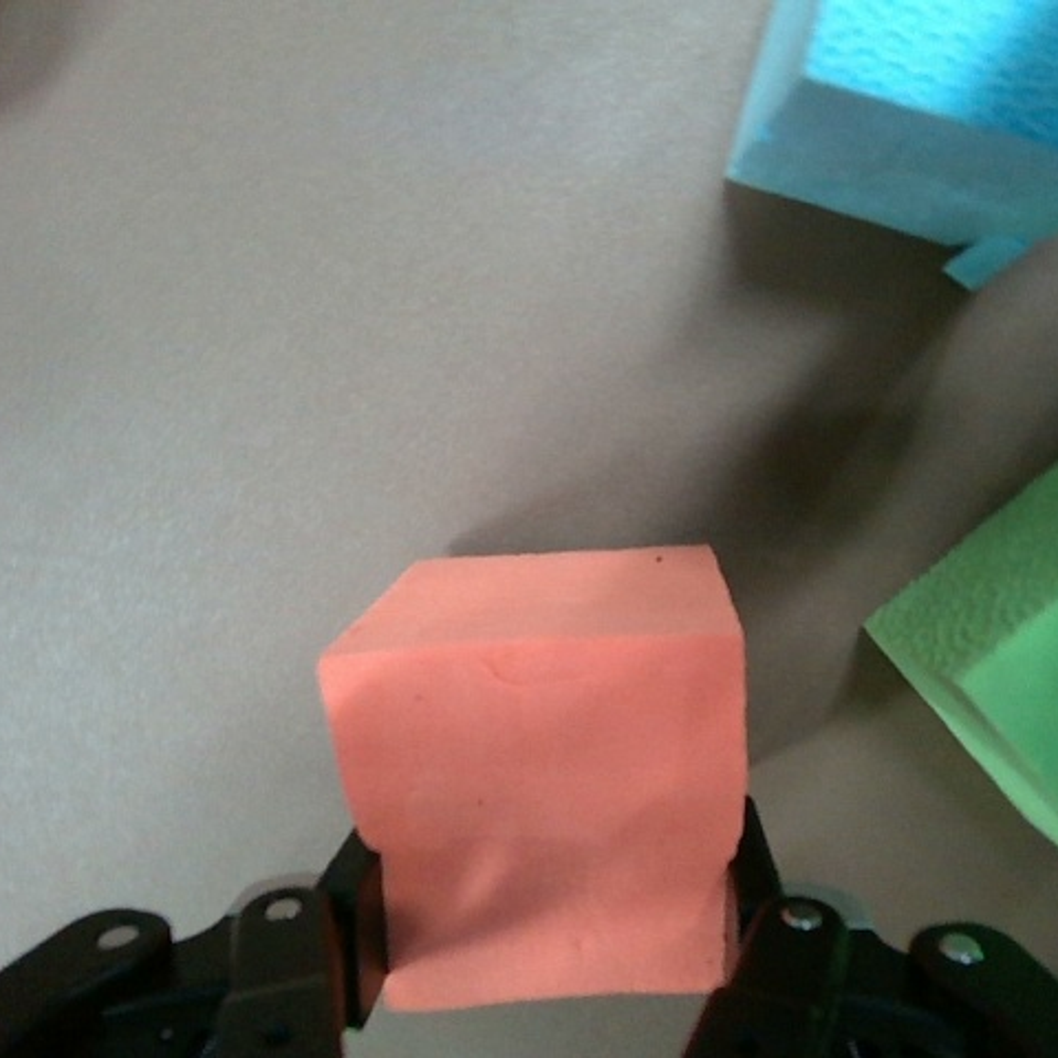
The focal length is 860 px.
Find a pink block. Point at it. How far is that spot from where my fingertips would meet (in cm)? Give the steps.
Where the fingertips would meet: at (563, 861), depth ≈ 16.4 cm
Pink block: at (534, 710), depth ≈ 12.1 cm
Forward = object depth - fingertip depth = 12.1 - 16.4 = -4.3 cm
Right of the fingertips ≈ -0.1 cm
Down from the fingertips ≈ -3.8 cm
Total distance = √(forward² + right² + down²) = √((-4.3)² + (-0.1)² + (-3.8)²) = 5.7 cm
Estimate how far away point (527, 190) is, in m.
0.17
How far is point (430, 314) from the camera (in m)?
0.18
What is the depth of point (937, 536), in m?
0.19
